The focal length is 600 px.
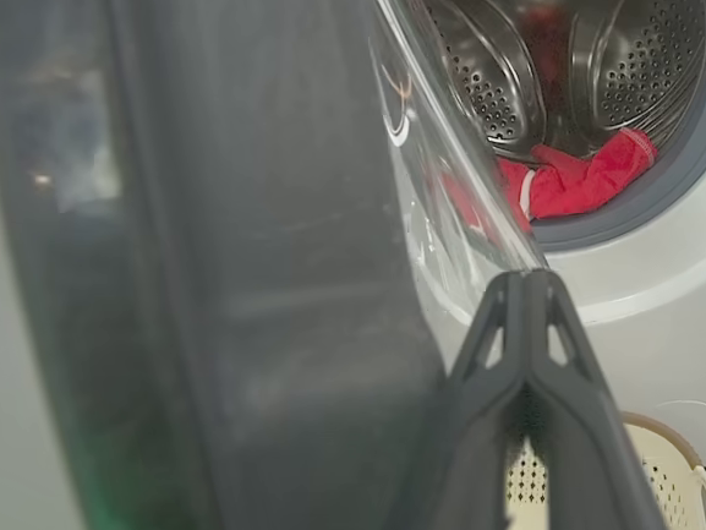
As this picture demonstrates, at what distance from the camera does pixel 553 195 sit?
20.71 inches

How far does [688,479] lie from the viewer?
0.509 meters

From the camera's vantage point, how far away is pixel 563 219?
0.512 m

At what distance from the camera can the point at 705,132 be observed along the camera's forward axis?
0.413 meters

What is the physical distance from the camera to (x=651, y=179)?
18.13 inches

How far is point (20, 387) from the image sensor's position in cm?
91.1

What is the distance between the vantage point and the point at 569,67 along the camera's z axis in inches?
29.91

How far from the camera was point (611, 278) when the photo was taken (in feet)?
1.710

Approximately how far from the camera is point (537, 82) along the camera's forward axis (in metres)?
0.796
